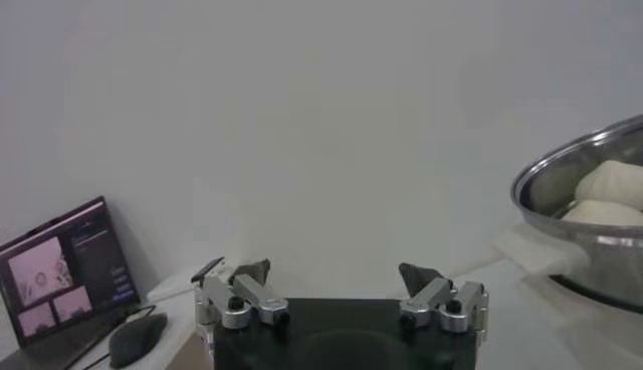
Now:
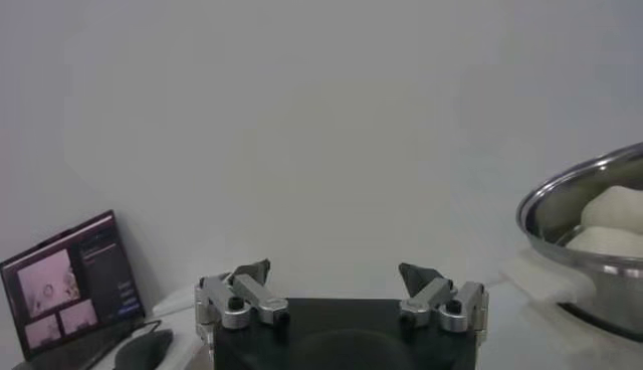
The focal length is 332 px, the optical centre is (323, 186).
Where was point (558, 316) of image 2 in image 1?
[551, 289]
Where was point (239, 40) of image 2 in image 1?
[228, 19]
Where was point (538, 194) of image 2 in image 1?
[532, 170]
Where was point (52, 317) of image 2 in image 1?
[46, 304]
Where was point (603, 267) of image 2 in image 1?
[597, 238]
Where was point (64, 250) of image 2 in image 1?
[55, 238]
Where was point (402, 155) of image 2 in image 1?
[396, 135]
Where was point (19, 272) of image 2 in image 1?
[10, 261]
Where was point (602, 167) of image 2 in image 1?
[596, 142]
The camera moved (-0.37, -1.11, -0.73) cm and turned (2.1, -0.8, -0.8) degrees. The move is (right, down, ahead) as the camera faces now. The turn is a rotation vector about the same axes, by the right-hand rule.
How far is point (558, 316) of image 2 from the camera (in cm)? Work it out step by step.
Same point in image 1: (551, 289)
Lens distortion: small
Corrected for the turn = (551, 289) rotated by (-2.1, 0.8, 0.8) degrees = (559, 307)
Disparity in y = 307 − 316 = -9 px, too small to triangulate
Depth ≈ 32.4 cm
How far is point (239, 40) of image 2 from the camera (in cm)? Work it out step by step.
Same point in image 1: (228, 19)
Lens distortion: small
Corrected for the turn = (228, 19) rotated by (-2.1, 0.8, 0.8) degrees = (237, 33)
Disparity in y = 33 − 40 = -7 px, too small to triangulate
Depth ≈ 65.0 cm
